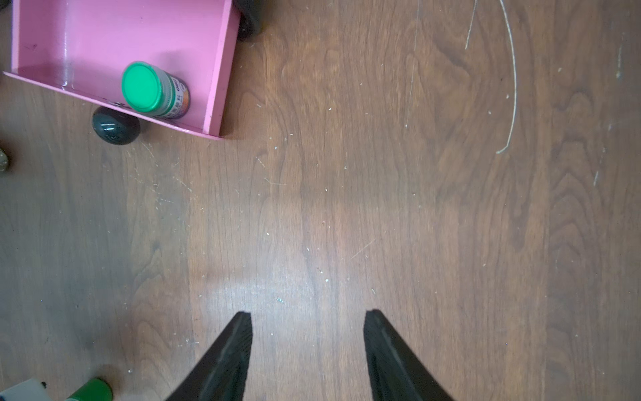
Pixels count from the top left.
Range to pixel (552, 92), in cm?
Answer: 16.6 cm.
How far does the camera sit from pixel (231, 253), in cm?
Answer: 20.5 cm.
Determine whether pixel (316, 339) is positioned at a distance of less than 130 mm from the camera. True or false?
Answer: False.
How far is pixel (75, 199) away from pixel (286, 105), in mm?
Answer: 227 mm.
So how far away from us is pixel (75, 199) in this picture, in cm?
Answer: 22.2 cm.
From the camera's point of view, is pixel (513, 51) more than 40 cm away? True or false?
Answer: False.
